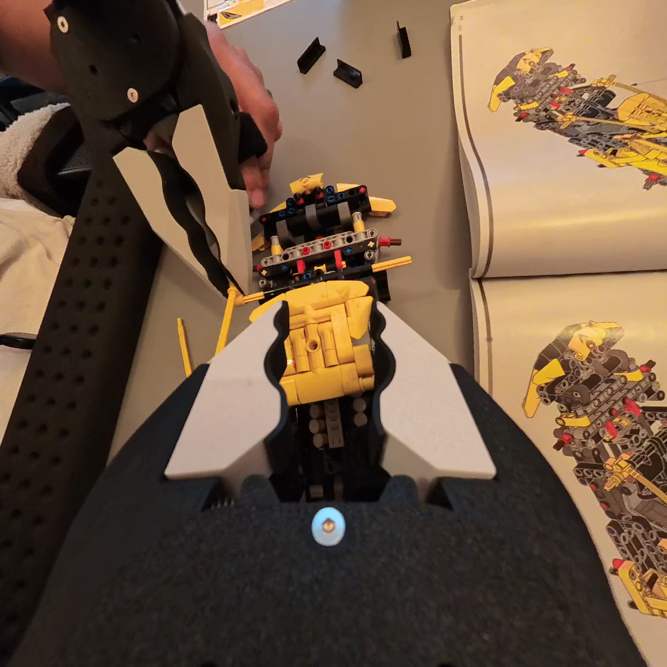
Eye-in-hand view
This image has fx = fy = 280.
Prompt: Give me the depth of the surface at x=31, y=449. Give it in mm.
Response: 230 millimetres.

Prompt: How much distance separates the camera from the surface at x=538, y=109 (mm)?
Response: 204 millimetres.

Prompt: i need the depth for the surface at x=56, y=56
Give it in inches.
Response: 5.6 inches.

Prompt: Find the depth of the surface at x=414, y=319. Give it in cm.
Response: 20.1 centimetres.

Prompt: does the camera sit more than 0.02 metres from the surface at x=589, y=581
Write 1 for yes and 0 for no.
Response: 1

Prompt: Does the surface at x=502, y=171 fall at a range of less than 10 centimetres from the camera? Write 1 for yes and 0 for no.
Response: 0

